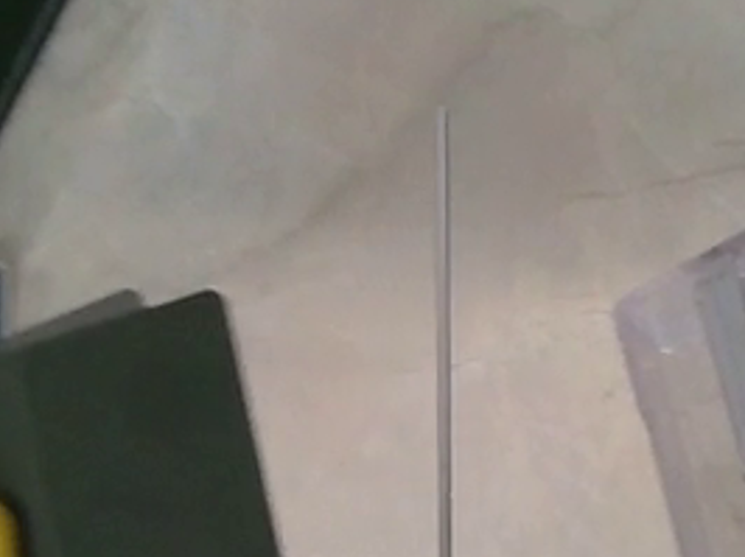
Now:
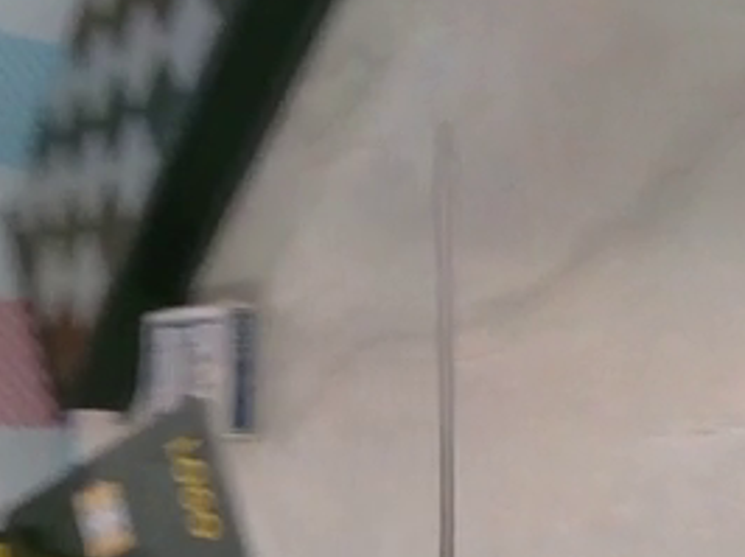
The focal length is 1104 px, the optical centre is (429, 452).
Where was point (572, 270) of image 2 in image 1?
[322, 217]
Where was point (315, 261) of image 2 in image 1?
[68, 216]
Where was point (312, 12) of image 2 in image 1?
out of view
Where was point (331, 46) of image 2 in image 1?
out of view
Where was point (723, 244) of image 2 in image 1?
[461, 188]
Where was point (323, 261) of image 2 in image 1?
[77, 216]
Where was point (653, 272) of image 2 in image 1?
[397, 217]
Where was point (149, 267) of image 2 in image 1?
out of view
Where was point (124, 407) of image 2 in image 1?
out of view
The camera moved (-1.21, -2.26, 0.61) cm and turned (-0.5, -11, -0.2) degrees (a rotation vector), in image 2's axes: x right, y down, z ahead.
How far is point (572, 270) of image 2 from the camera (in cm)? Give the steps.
In image 1: (322, 217)
Lens distortion: small
Without the rotation = (322, 217) rotated by (0.5, 11, 0.2) degrees = (535, 207)
Disparity in y = 207 − 270 = -63 px
Pixels from centre = 207 − 452 = -245 px
Depth = (focal length × move down − pixels from centre × move ahead) ÷ disparity = (1104 × (-2.26) − (-245) × 0.61) ÷ (-63) = (-2495.04 − (-149.45)) ÷ (-63) = -2345.59 ÷ (-63) = 37.2 cm
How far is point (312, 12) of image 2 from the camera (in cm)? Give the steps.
In image 1: out of view, so can't triangulate
Estimated depth ≈ 48.3 cm
